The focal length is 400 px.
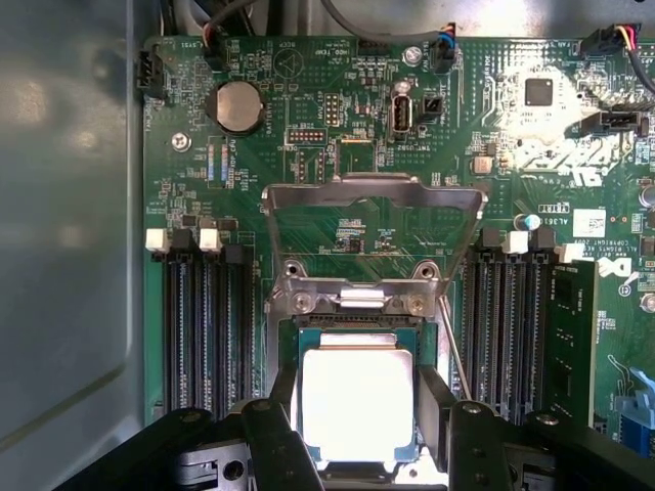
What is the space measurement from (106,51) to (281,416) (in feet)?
0.458

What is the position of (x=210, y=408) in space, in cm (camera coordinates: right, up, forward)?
(-4.9, -6.7, 17.0)

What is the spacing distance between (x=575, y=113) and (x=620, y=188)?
1.43 inches

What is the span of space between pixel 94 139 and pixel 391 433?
14.4 centimetres

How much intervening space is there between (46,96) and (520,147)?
167 millimetres

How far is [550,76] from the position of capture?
0.163 meters

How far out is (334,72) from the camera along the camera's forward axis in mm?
165

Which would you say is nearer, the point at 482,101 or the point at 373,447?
the point at 373,447

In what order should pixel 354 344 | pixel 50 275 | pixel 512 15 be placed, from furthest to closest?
pixel 512 15
pixel 354 344
pixel 50 275

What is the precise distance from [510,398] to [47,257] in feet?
0.576

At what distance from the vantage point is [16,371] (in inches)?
4.17

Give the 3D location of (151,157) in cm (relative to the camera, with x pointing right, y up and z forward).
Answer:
(-7.3, 3.9, 16.8)

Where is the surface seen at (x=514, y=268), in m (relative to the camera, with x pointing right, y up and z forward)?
(0.075, -0.007, 0.161)

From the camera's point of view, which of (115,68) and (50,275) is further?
(115,68)

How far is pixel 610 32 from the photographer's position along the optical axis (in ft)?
0.485

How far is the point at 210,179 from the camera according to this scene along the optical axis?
6.60 inches

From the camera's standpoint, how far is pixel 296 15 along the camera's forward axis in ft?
0.584

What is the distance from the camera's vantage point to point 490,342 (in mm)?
164

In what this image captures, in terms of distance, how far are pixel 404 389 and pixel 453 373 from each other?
0.127 feet

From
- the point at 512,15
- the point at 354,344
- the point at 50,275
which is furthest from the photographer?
the point at 512,15

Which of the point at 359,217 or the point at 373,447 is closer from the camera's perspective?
the point at 373,447

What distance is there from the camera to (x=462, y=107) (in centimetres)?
16.4

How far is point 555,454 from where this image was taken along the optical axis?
8.9cm
